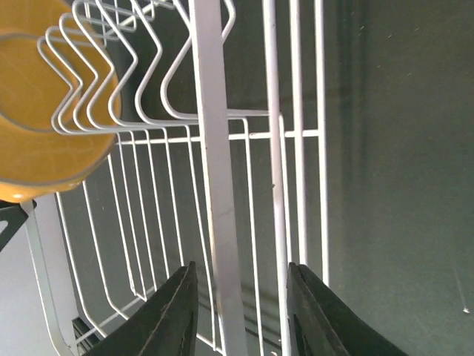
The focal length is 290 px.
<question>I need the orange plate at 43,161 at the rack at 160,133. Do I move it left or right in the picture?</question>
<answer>right</answer>
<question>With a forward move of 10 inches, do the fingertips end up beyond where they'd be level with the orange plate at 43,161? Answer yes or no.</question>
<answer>yes</answer>
